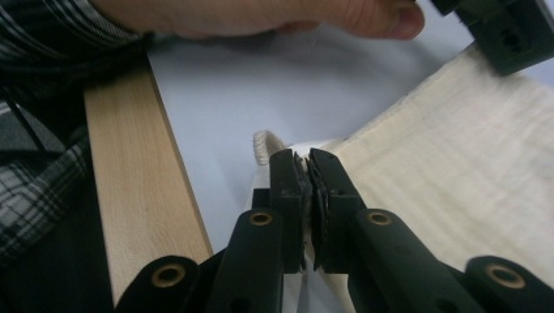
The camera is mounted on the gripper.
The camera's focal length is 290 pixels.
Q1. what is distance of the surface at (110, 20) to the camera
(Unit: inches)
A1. about 5.6 in

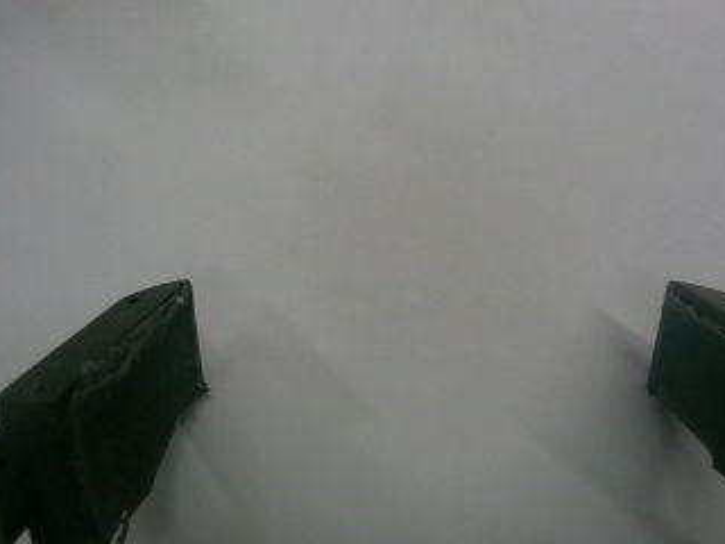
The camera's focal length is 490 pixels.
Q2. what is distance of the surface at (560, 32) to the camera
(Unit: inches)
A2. about 5.8 in

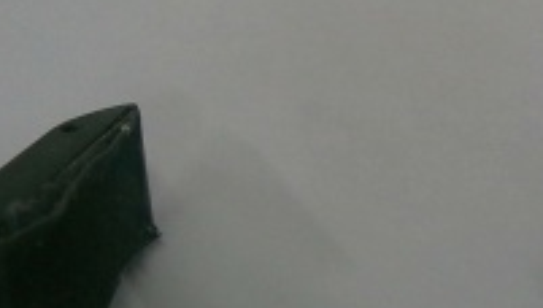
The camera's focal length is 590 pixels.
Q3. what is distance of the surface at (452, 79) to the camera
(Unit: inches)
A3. about 4.7 in

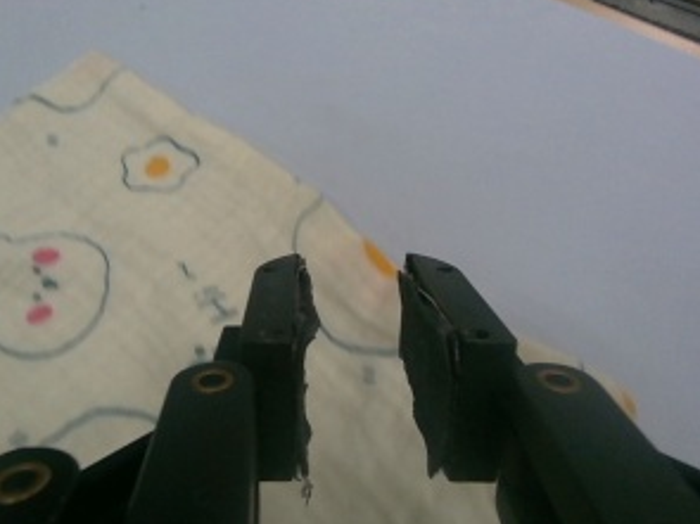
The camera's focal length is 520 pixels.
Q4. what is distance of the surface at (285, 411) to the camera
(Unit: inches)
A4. about 3.0 in

